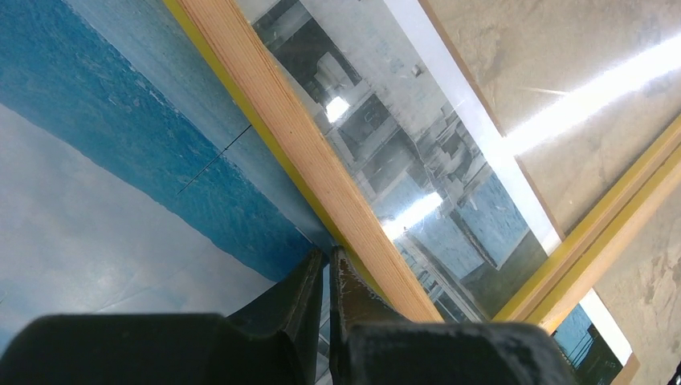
> Please verify whether the lens is less than 270 mm from the surface at (2, 253).
A: Yes B: No
A
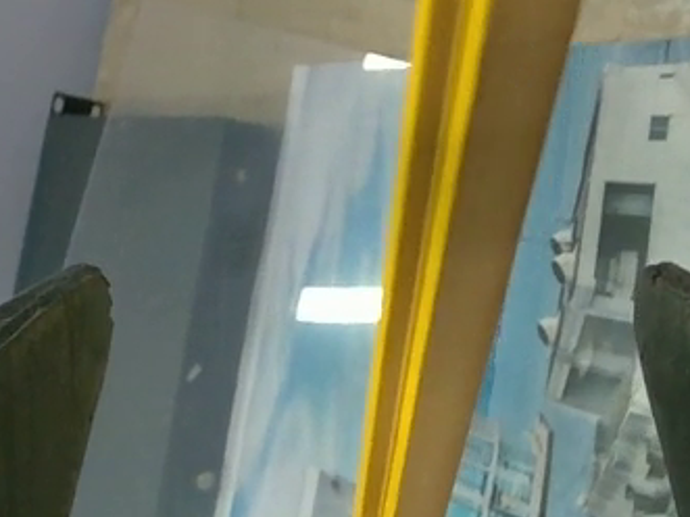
> Please verify whether the lens is less than 800 mm from the surface at (534, 251).
A: Yes B: No
A
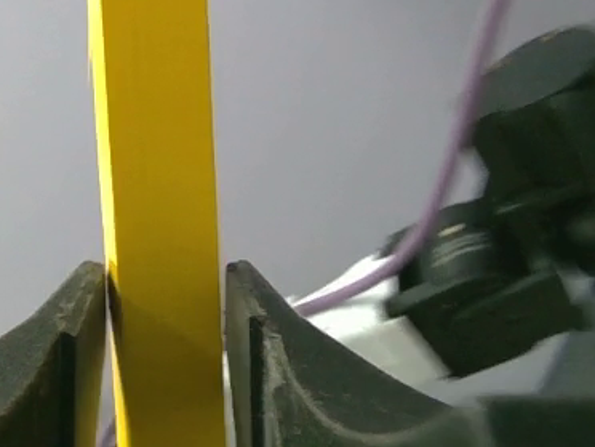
> Please verify whether the lens is less than 1000 mm from the surface at (43, 96).
A: Yes B: No
A
